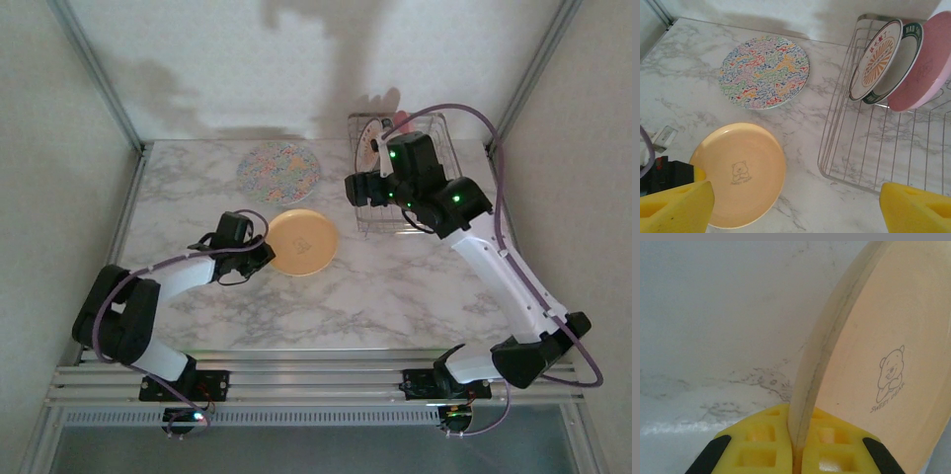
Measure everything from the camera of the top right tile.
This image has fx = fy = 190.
Along the direction of approach, how far does the racked plates at (926,63) lie ahead of the tips?
Answer: about 25.8cm
Left or right of the claw is the racked plates at (926,63)?
Answer: right
